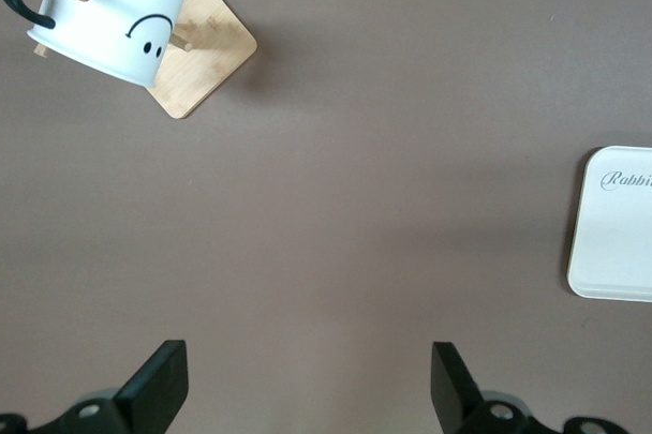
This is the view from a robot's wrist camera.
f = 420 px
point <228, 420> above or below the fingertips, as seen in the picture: below
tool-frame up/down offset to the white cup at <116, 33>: up by 17.7 centimeters
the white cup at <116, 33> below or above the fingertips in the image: above
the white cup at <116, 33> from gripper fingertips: 28.1 centimeters
